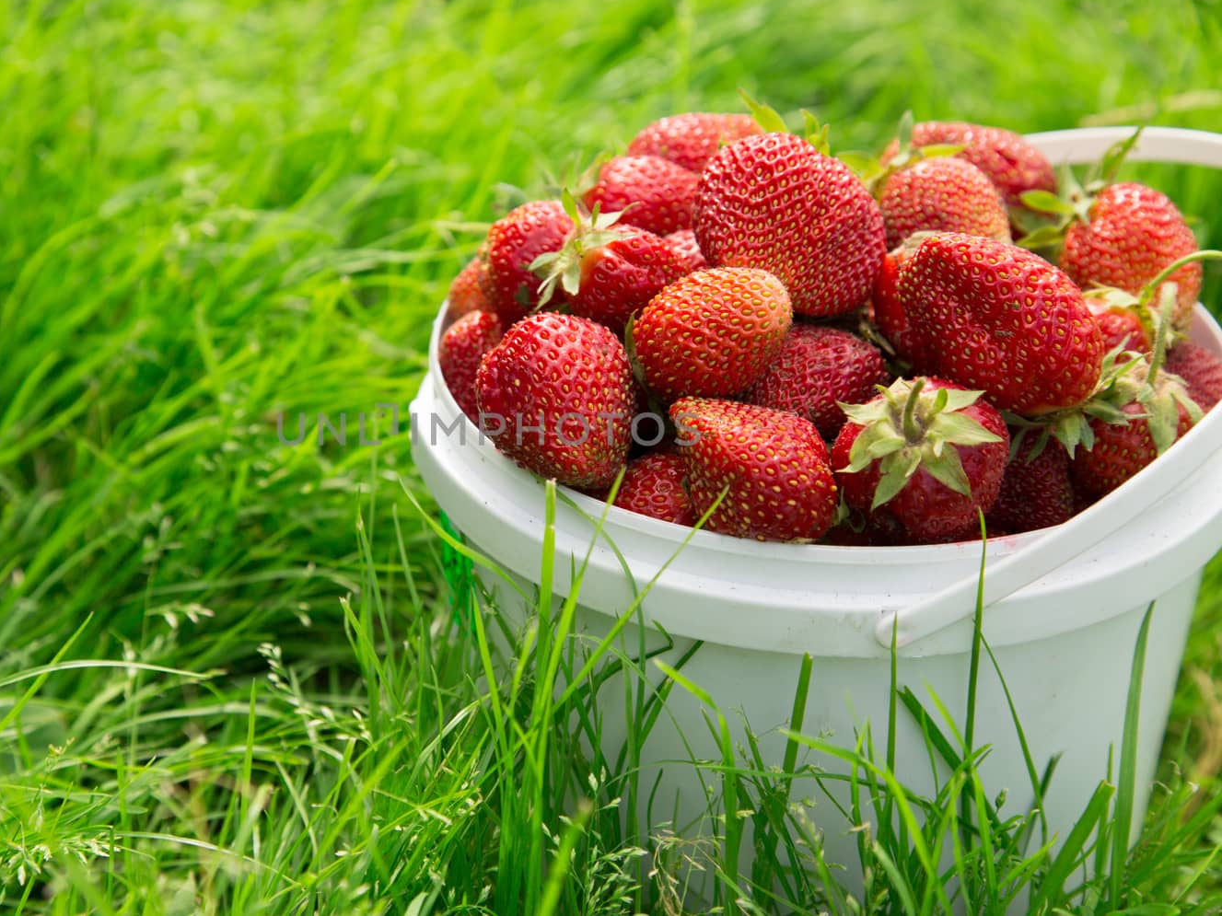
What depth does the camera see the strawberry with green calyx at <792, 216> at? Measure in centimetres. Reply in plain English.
The strawberry with green calyx at <792, 216> is at a depth of 42.2 cm.
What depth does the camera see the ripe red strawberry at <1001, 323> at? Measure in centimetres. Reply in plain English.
The ripe red strawberry at <1001, 323> is at a depth of 40.3 cm.
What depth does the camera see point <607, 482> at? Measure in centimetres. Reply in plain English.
Point <607, 482> is at a depth of 41.5 cm.
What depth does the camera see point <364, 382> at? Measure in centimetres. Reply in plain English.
Point <364, 382> is at a depth of 53.4 cm.
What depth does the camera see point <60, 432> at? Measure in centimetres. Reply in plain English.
Point <60, 432> is at a depth of 55.5 cm.
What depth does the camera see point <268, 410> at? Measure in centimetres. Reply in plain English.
Point <268, 410> is at a depth of 52.4 cm.
